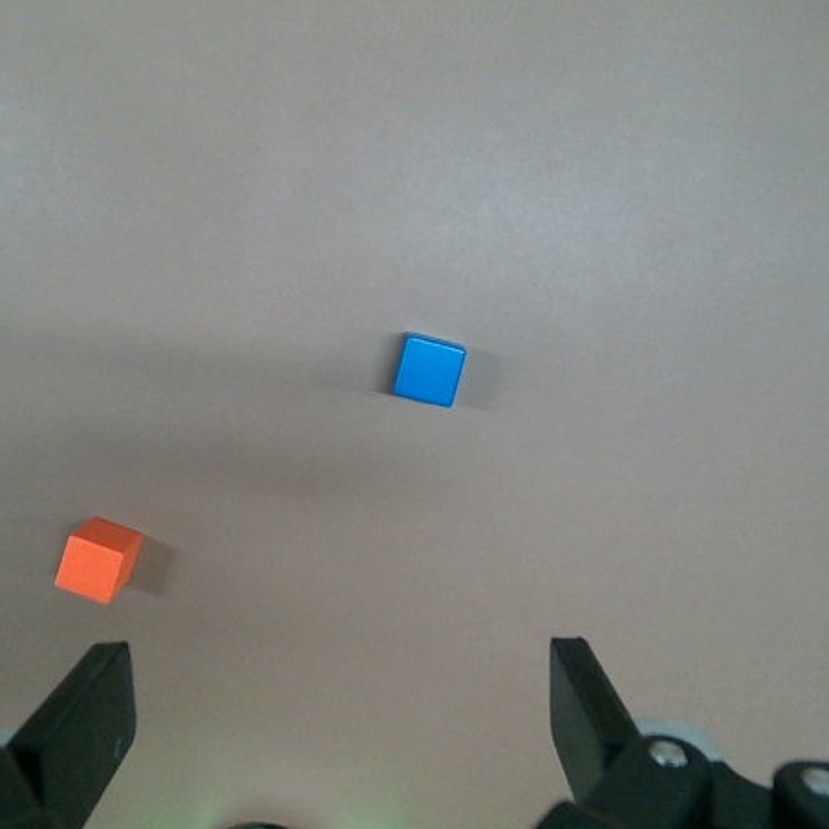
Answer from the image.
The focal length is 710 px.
[request] Suppose the blue block at pixel [430, 370] leans over sideways onto the orange-red cube at pixel [101, 553]. Which side of the blue block at pixel [430, 370] should be propped, left or right, camera's view?
1) left
2) right
[reply] 1) left
[request] If the blue block at pixel [430, 370] had been mistakenly moved to exactly where the orange-red cube at pixel [101, 553] is, which way would it need to go back in the image, left or right?
1) right
2) left
[reply] 1) right
[request] Which is nearer to bumping into the bottom border of the picture: the blue block at pixel [430, 370] or the orange-red cube at pixel [101, 553]?
1) the blue block
2) the orange-red cube
[reply] 2) the orange-red cube
